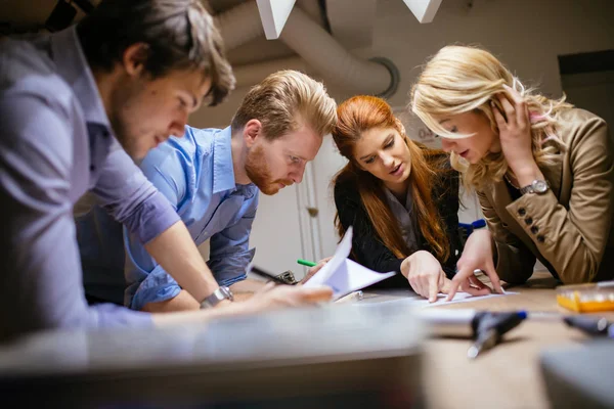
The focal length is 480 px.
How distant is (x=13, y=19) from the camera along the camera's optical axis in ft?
2.29

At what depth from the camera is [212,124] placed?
85cm

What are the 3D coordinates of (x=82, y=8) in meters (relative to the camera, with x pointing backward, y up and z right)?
(-0.67, 0.28, -0.32)

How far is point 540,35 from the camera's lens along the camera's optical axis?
129cm

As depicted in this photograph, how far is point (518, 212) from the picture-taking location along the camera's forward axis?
955 mm

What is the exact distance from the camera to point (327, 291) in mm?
596

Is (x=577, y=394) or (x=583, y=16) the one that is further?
(x=583, y=16)

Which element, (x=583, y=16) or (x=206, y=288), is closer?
(x=206, y=288)

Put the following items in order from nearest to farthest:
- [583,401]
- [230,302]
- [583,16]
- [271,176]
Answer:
[583,401] → [230,302] → [271,176] → [583,16]

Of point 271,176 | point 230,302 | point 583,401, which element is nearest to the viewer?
point 583,401

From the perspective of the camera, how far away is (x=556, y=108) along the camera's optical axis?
101 cm

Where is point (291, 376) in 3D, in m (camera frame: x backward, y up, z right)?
(-0.34, -0.12, -0.01)

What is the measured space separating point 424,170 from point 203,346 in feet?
2.90

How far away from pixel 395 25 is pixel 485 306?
2.18ft

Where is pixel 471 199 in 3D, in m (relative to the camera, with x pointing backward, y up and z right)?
(-1.18, 0.01, 0.41)

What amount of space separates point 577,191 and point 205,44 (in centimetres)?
78

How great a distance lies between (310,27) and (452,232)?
56cm

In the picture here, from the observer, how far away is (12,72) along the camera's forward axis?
476mm

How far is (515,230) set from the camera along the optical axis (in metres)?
1.08

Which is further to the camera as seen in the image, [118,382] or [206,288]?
[206,288]

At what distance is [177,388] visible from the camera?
337 mm

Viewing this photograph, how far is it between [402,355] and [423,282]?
66 centimetres

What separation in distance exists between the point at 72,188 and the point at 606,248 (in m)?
1.06
